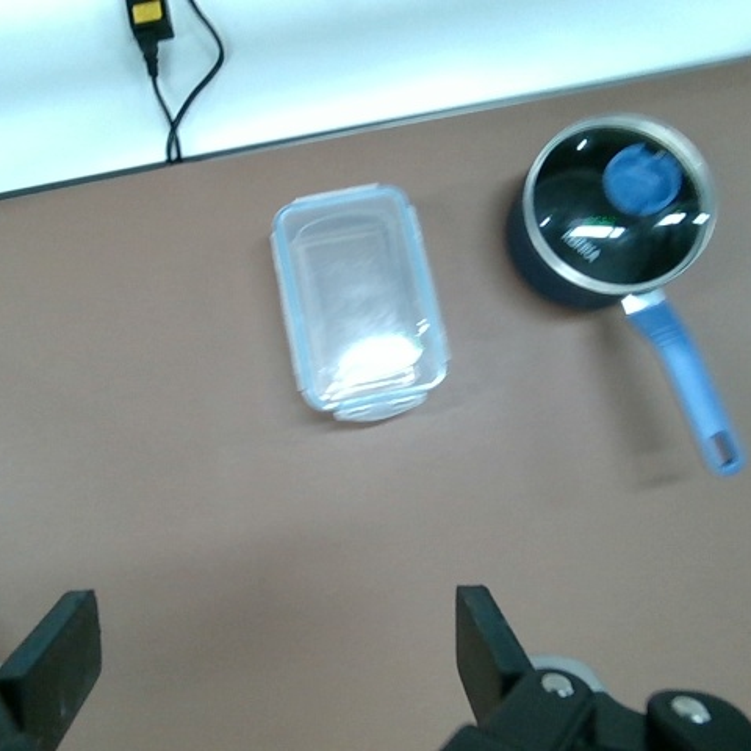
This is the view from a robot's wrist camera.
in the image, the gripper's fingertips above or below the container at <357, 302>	Below.
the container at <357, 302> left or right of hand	Right.
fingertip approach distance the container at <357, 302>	0.44 metres.
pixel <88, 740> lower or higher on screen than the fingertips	Lower.
